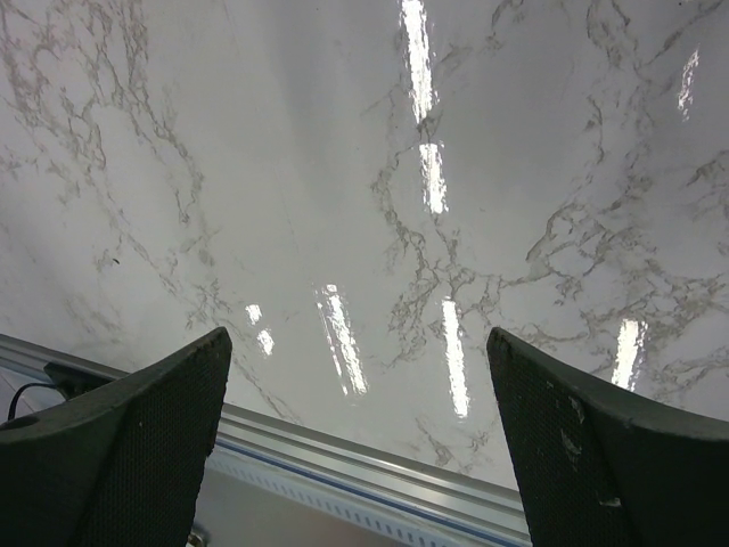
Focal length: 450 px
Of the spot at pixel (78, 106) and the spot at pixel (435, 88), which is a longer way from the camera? the spot at pixel (78, 106)
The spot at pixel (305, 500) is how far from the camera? around 18.1 inches
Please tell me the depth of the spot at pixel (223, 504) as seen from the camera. around 23.2 inches
